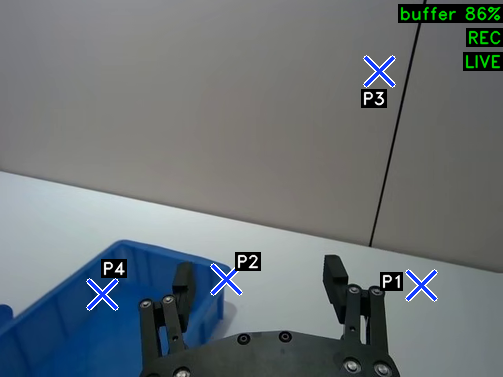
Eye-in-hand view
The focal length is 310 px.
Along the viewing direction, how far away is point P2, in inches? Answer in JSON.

{"answer_in": 14.7}

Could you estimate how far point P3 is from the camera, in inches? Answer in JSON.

{"answer_in": 17.8}

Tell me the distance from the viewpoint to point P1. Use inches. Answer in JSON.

{"answer_in": 18.4}

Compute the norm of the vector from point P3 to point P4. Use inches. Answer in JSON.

{"answer_in": 19.7}

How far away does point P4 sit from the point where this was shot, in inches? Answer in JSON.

{"answer_in": 16.2}

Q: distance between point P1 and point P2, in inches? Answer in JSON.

{"answer_in": 12.0}

